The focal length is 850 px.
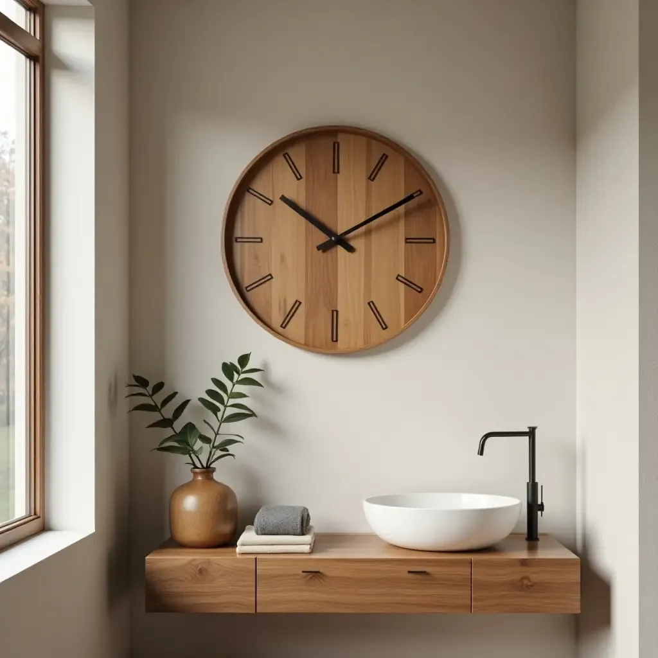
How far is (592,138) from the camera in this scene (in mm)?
2584

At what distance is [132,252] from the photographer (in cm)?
277

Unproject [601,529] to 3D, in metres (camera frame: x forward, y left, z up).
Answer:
(2.48, -0.80, -0.59)

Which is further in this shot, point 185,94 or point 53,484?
point 185,94

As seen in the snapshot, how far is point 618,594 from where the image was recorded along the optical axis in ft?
7.66

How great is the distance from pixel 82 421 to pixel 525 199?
1543 mm

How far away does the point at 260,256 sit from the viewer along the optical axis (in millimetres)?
2754

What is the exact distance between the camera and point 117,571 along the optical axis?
2.60 m

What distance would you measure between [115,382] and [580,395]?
146cm

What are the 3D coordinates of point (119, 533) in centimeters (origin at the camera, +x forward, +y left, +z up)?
(263, 65, -63)

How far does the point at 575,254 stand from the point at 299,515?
4.01 feet

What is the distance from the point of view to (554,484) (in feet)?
8.96

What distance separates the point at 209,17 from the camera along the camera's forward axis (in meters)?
2.79

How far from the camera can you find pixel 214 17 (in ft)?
9.14

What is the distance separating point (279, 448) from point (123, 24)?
1450 mm

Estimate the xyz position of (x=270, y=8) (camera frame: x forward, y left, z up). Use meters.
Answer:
(2.78, 0.19, 1.05)

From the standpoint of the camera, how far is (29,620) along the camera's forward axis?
6.32 feet

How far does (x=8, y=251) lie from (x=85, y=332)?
0.33 metres

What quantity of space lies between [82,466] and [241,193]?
1.00 metres
